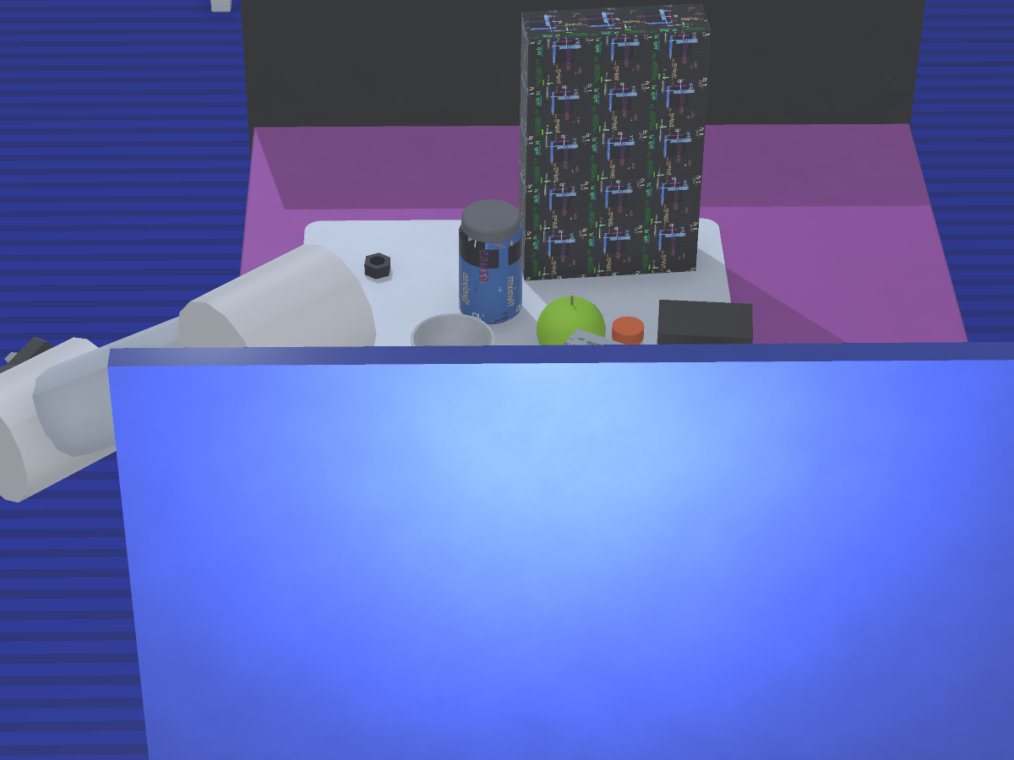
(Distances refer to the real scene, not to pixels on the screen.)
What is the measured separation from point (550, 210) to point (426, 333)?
219mm

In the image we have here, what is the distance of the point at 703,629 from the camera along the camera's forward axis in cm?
188.8

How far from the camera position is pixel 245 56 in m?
2.962

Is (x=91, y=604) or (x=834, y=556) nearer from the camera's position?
(x=834, y=556)

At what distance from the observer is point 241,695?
6.291ft

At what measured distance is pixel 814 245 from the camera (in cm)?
279.4

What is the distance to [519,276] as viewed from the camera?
2.650 metres

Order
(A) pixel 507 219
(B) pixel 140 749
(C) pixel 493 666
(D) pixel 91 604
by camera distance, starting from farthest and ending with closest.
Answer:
1. (D) pixel 91 604
2. (B) pixel 140 749
3. (A) pixel 507 219
4. (C) pixel 493 666

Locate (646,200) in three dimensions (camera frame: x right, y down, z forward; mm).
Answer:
(144, -184, 2687)

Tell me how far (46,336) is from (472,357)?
87.29 inches

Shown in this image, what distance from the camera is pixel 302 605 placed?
186.4cm

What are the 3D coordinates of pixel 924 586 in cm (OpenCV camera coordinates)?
(29.8, 14.7, 186.8)

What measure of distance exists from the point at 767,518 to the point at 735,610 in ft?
0.291

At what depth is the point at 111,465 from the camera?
3623 mm

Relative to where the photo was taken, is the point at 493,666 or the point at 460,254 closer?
the point at 493,666

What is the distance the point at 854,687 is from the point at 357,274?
3.183 ft

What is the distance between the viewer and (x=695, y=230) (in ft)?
8.915
